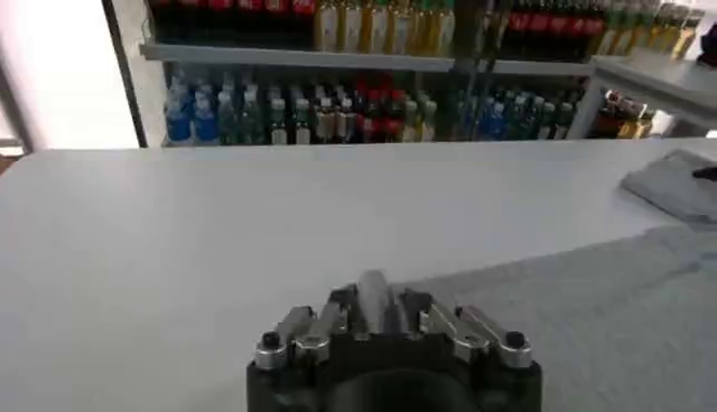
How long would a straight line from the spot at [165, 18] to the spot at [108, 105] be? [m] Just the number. 0.9
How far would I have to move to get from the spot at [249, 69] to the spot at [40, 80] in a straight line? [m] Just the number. 1.1
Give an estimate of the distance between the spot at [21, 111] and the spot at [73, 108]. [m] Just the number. 0.2
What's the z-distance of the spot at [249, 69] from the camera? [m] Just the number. 1.1
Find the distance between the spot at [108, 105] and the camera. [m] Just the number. 1.6
